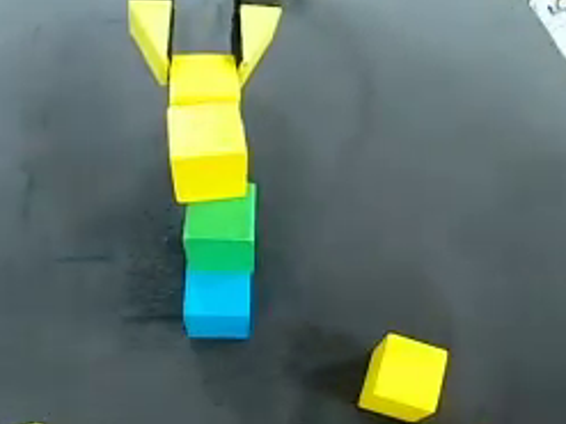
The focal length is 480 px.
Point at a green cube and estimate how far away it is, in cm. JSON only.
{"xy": [216, 225], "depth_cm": 20.3}
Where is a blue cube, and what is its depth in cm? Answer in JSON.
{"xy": [216, 299], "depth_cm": 21.8}
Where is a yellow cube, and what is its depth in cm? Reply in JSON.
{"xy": [406, 372], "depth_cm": 20.0}
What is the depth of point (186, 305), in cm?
21.8
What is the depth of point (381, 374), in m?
0.201
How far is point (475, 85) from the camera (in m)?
0.331
